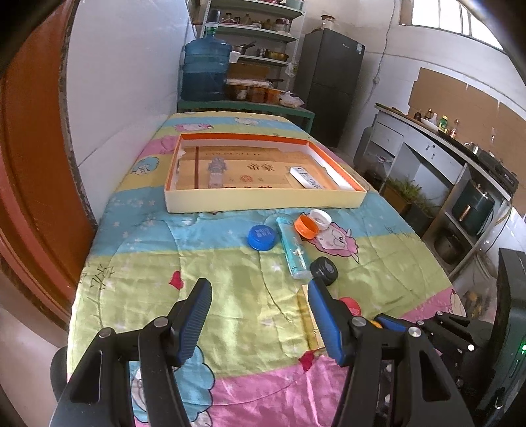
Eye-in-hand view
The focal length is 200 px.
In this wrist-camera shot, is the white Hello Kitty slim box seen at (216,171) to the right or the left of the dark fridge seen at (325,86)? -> left
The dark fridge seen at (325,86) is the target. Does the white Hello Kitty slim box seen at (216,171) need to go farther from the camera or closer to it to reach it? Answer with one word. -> farther
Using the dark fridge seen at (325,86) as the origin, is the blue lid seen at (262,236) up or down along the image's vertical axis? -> down
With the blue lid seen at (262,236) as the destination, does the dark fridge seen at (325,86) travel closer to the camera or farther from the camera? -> closer
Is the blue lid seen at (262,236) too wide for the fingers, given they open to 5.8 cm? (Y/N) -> N.
